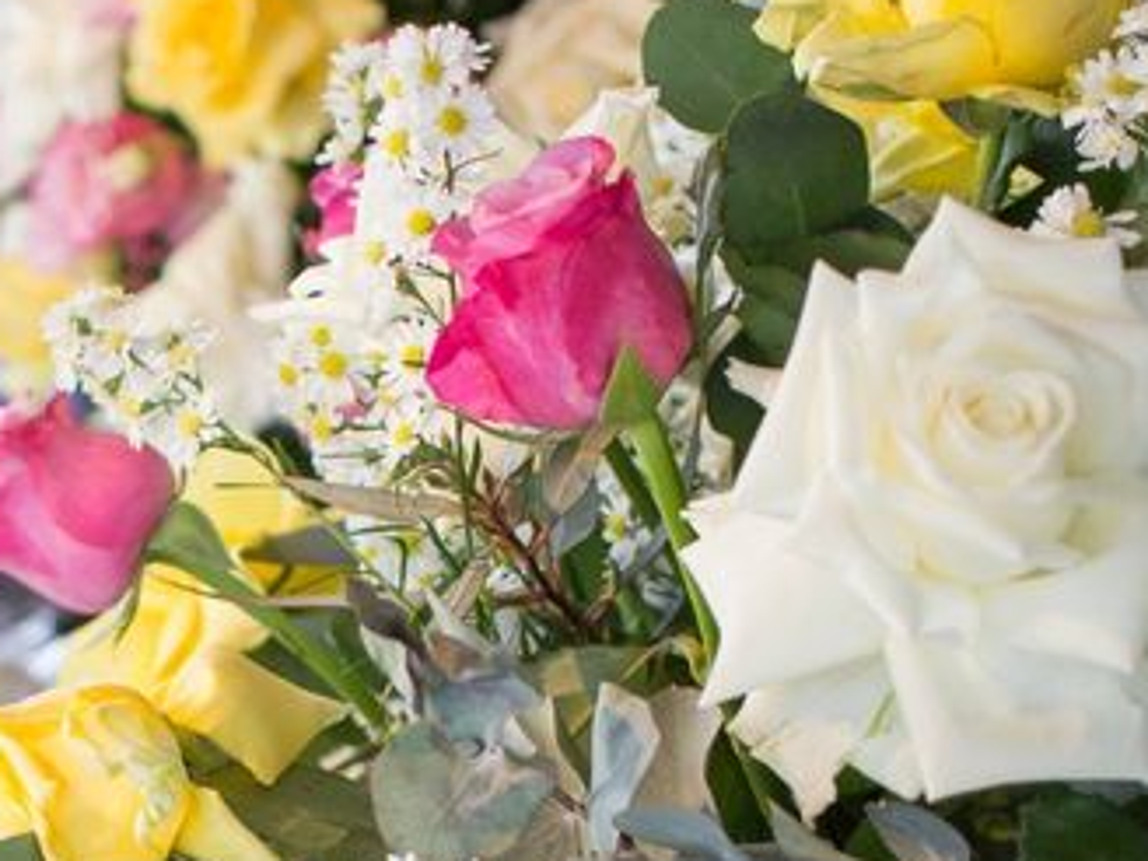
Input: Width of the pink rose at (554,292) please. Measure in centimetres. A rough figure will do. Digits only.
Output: 5
